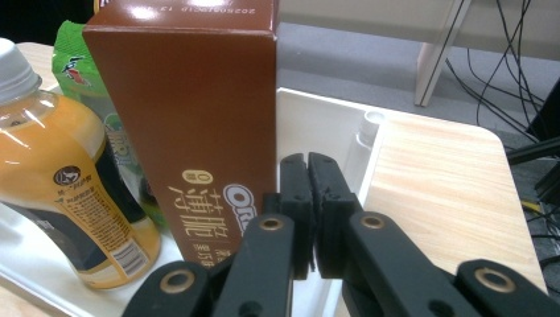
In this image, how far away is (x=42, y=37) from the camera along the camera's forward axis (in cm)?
121.4

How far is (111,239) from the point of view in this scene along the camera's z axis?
0.594 feet

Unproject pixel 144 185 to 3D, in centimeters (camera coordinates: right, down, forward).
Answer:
(-10.4, 2.1, 21.9)

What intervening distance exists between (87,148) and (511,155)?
1.247 m

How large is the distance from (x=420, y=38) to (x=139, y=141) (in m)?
1.482

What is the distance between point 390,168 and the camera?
0.299 meters

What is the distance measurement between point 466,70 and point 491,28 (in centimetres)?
63.8

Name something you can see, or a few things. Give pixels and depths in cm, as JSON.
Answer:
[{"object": "tray", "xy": [330, 124], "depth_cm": 25.6}, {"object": "bottle", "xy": [60, 178], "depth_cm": 13.7}, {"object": "carton", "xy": [192, 119], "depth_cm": 9.4}]

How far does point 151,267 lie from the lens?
219 millimetres

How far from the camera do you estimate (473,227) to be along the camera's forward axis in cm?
24.7

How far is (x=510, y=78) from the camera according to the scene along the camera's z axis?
5.401 ft

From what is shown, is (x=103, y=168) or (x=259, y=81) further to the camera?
(x=103, y=168)

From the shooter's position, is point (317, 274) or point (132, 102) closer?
point (132, 102)

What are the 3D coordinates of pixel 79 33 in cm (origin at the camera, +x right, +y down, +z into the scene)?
(-13.2, -8.3, 18.8)

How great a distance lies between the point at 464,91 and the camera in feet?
5.172

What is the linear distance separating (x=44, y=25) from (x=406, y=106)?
5.622 feet

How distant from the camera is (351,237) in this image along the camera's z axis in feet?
0.223

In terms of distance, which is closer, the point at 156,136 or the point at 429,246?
the point at 156,136
